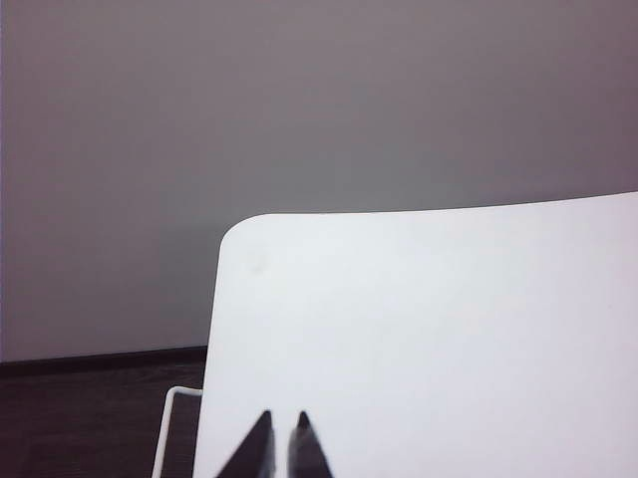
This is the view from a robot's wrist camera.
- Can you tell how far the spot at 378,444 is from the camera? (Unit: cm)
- 28.0 centimeters
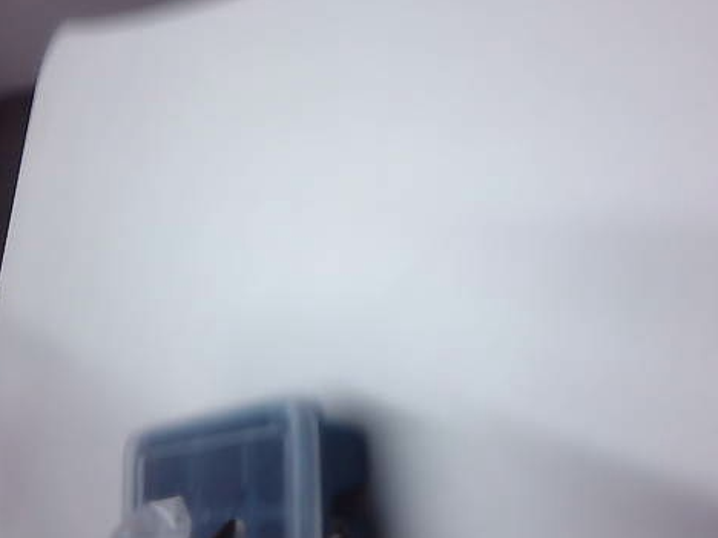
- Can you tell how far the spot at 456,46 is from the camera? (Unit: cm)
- 24.1 centimeters
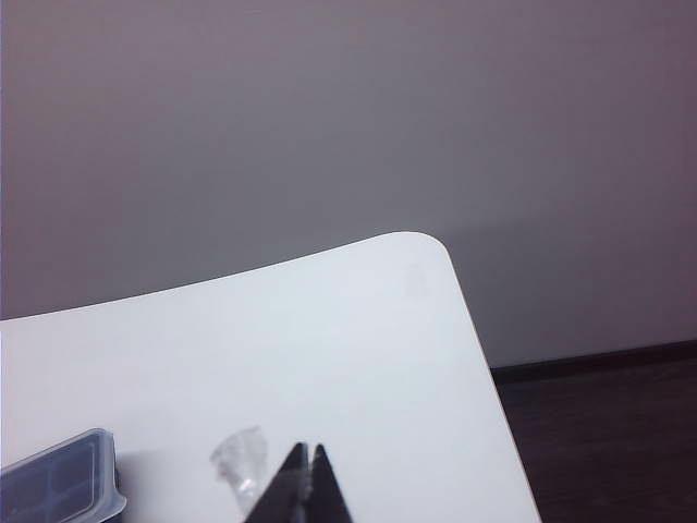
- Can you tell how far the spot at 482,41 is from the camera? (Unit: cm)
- 62.8 centimeters
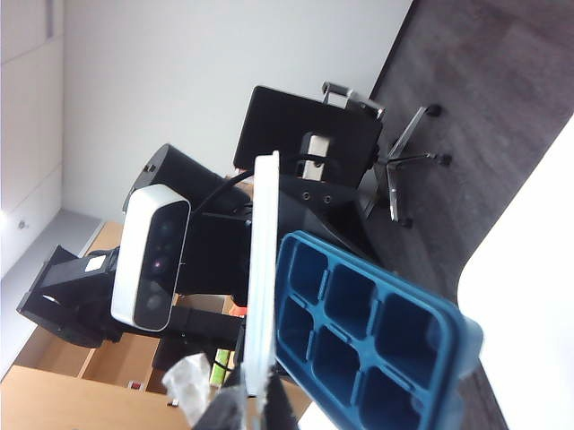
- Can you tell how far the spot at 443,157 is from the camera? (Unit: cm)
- 202.0 centimeters
